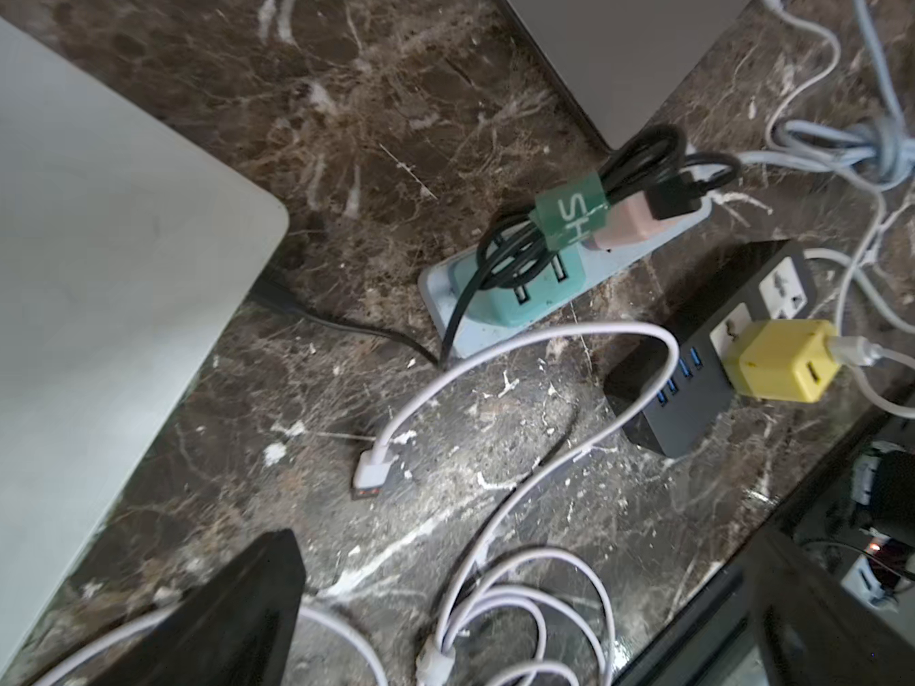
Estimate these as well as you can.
(1) how far sideways is the flat connector at <372, 476> from the tool tip
No need to be exact.
Solution: For the flat connector at <372, 476>: 68 mm left.
(2) For alignment with the black power strip at <671, 406>, is a left correction of the hand required?
Solution: no
